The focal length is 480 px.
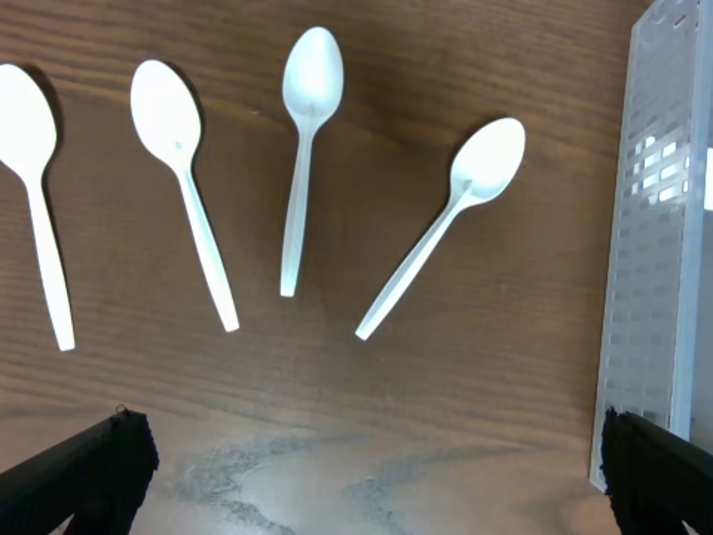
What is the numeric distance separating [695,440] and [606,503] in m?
0.071

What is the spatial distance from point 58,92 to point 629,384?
383mm

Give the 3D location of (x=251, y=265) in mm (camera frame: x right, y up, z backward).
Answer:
(-64, 1, -297)

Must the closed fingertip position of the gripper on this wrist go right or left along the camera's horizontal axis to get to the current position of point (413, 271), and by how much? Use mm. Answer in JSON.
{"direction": "right", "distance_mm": 33}

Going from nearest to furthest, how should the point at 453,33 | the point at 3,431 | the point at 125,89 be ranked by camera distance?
the point at 3,431
the point at 125,89
the point at 453,33

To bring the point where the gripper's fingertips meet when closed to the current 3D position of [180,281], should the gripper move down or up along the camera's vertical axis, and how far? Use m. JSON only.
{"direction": "up", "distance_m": 0.026}

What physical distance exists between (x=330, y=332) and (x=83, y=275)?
0.149 meters

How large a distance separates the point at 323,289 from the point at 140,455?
0.205 m

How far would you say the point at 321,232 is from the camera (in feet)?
0.992

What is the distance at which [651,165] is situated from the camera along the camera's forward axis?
27.9 cm

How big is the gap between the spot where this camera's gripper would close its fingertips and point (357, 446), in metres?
0.205

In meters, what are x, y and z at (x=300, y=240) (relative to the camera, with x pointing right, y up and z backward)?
(-0.034, 0.017, -0.299)

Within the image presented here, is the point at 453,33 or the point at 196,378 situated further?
the point at 453,33

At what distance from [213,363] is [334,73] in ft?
0.637

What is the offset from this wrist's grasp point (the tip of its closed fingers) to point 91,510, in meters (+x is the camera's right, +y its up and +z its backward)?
(-0.047, -0.007, 0.013)

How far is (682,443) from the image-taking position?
2.94 inches

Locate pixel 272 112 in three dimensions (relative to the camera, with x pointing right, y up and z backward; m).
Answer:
(-0.054, 0.099, -0.311)

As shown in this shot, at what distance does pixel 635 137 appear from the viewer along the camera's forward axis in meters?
0.307

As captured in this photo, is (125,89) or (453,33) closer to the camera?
(125,89)

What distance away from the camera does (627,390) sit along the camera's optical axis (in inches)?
10.46

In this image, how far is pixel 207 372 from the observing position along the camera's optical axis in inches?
11.27

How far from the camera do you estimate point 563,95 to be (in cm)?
32.8

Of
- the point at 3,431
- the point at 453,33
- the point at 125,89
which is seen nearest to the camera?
the point at 3,431

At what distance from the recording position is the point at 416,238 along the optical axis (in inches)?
12.05

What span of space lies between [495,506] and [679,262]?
174 millimetres

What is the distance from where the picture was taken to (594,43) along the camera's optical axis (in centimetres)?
33.6
